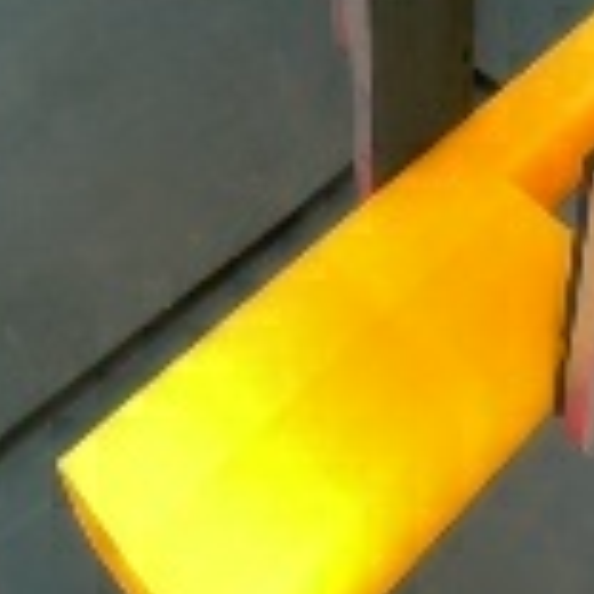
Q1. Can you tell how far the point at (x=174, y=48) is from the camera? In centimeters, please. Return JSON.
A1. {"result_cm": 41.4}

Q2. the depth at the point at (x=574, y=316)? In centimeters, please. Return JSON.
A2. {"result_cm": 12.8}

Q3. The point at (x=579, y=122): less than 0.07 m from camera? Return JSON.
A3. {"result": false}

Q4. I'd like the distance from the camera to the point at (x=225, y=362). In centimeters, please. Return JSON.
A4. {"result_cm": 13.9}

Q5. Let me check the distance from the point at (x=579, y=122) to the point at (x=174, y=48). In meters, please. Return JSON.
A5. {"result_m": 0.273}

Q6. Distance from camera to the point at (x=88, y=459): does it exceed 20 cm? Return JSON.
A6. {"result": false}

